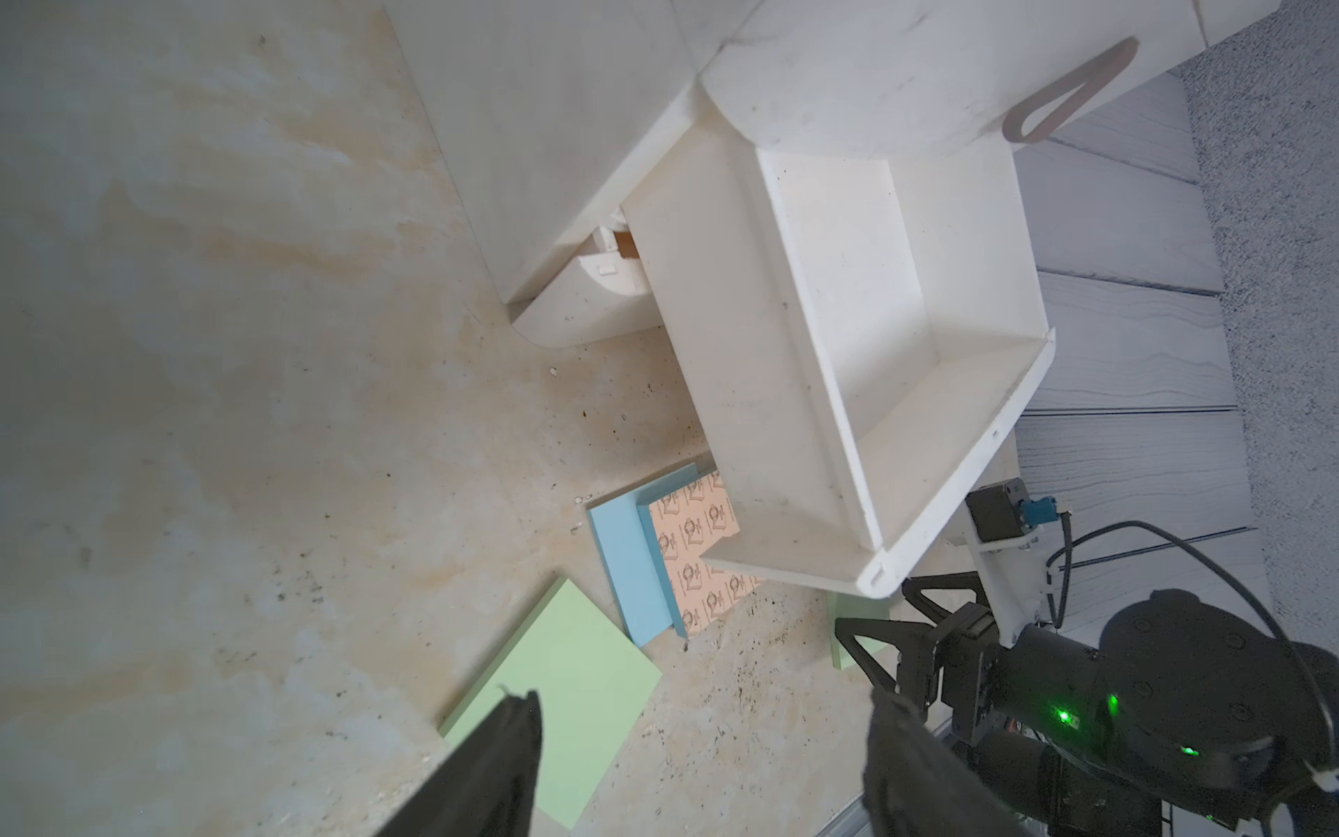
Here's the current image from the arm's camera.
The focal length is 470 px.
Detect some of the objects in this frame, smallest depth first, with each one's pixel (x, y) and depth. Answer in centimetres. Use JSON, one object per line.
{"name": "light green square block", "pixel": [592, 683], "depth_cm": 22.7}
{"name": "light blue book", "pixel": [634, 564], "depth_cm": 25.7}
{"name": "orange patterned book", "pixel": [685, 523], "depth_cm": 26.8}
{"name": "white drawer cabinet", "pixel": [855, 342], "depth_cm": 27.7}

